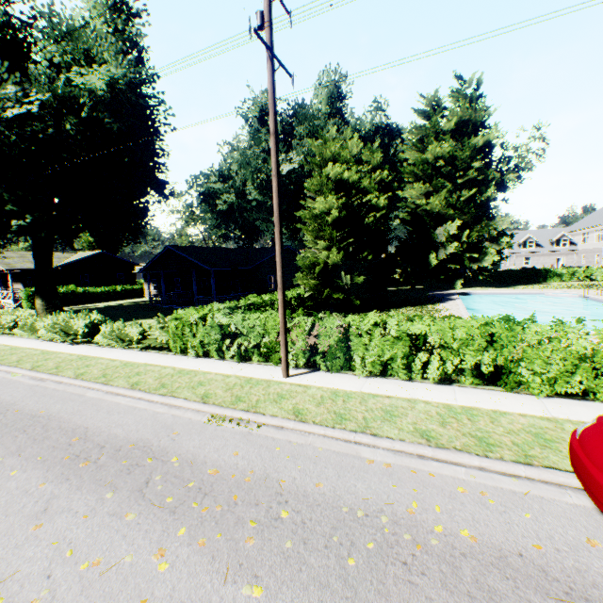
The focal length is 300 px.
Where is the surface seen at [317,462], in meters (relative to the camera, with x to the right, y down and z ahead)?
(0.29, 2.79, 5.24)

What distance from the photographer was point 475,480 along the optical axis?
464cm

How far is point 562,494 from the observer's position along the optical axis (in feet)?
14.2

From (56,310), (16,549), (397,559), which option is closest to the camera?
(397,559)

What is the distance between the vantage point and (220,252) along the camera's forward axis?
3039cm

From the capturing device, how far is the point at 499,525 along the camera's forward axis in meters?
3.85

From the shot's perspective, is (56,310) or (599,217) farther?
(599,217)

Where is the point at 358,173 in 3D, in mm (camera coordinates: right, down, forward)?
(4537, -10163, 24000)

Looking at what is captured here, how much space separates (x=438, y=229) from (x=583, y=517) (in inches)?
1430

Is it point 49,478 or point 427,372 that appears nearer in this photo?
point 49,478

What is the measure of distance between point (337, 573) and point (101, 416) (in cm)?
653

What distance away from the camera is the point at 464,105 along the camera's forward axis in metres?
33.5

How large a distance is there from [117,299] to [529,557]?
149 ft

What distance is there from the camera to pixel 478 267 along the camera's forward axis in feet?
119

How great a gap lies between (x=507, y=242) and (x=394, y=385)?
121 feet

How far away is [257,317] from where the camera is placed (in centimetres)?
1110

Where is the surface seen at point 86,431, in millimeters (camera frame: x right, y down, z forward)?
(-4689, 2842, 6566)

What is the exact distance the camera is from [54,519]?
166 inches

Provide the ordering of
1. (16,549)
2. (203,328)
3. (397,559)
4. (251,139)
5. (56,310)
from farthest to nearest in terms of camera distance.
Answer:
(251,139), (56,310), (203,328), (16,549), (397,559)

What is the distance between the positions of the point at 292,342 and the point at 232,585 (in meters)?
6.85

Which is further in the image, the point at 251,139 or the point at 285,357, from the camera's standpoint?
the point at 251,139

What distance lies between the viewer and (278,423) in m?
6.46

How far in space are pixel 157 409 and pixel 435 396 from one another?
6.89 meters
